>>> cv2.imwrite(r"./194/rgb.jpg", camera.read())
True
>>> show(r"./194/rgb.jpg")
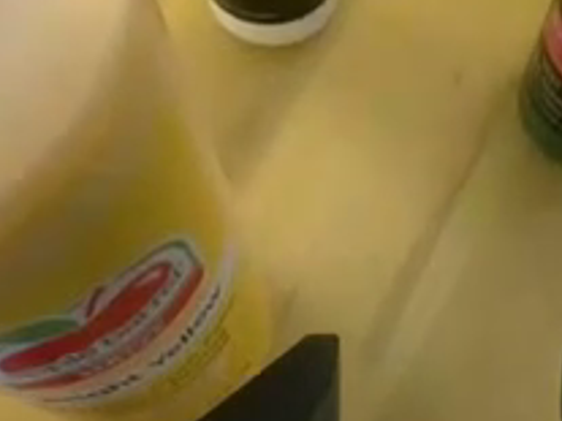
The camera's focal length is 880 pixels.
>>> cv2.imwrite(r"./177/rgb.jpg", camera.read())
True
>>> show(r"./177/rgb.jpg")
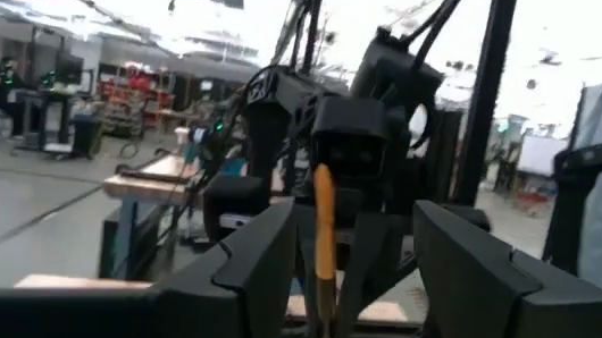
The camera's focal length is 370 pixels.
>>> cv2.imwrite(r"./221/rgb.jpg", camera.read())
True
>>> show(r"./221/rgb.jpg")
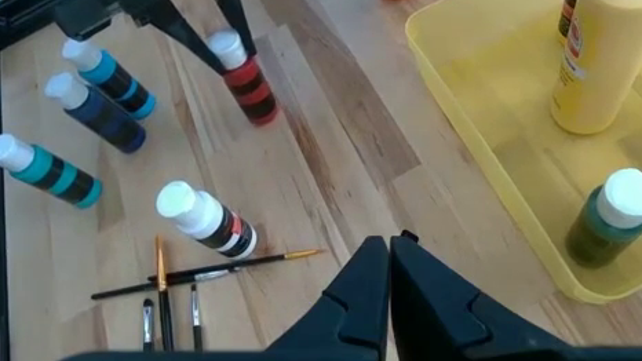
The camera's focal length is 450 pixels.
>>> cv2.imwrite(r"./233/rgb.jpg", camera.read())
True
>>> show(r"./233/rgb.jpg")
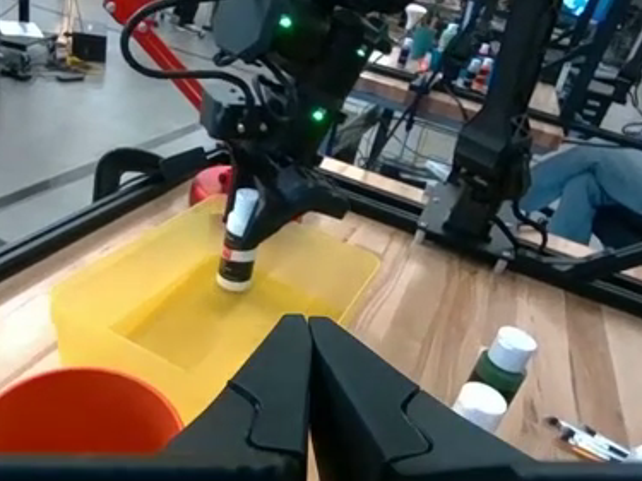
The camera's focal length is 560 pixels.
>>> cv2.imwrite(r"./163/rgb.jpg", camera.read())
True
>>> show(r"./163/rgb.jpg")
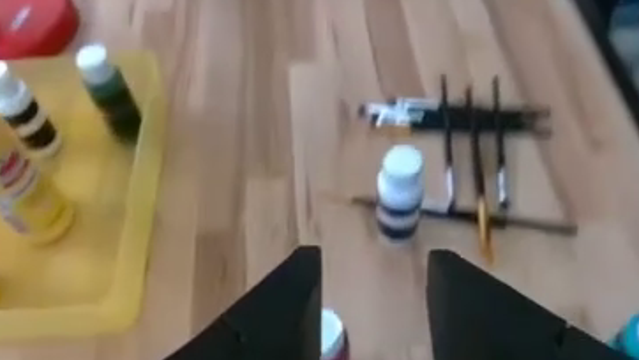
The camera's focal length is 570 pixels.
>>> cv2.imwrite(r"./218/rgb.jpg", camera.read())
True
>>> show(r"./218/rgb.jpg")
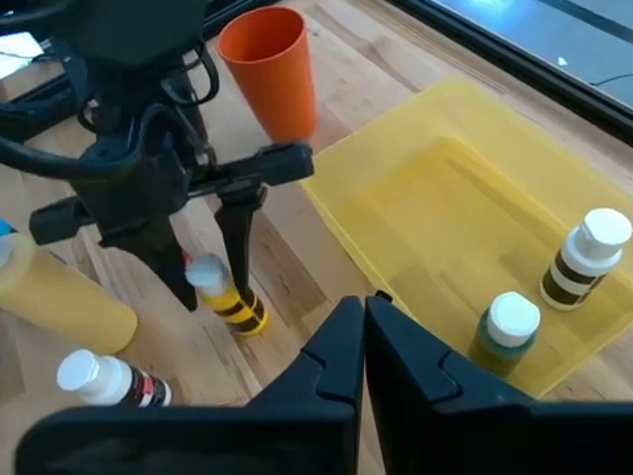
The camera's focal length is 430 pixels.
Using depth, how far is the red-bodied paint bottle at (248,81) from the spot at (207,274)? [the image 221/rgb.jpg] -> About 6.6 inches apart.
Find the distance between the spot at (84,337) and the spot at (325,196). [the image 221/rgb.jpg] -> Roughly 9.6 inches.
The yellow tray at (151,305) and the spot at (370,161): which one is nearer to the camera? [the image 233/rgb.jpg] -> The yellow tray at (151,305).
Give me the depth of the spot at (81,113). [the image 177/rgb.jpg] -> About 207.8 inches from the camera.
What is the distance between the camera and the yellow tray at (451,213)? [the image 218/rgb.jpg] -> Estimated at 15.7 inches.
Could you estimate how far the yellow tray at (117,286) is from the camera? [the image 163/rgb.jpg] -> 15.7 inches or so.
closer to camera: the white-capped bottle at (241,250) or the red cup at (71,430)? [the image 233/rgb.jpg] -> The red cup.
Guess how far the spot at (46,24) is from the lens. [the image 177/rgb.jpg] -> The depth is 199.5 inches.
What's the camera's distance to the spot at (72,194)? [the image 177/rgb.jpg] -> The spot at (72,194) sits about 154.9 inches away.
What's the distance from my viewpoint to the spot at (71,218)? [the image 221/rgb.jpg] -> Somewhere near 18.3 inches.
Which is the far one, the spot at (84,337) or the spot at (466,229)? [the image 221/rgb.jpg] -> I think the spot at (84,337).
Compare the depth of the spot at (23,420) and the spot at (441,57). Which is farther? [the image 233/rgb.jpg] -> That would be the spot at (441,57).
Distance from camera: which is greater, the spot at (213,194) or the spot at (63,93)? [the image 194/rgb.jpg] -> Looks like the spot at (213,194).
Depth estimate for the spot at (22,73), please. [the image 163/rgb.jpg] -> Approximately 21.3 inches.
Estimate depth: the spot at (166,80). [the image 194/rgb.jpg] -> Looks like 3.6 inches.
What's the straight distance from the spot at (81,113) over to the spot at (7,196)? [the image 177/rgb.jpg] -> Around 79.0 inches, point to point.
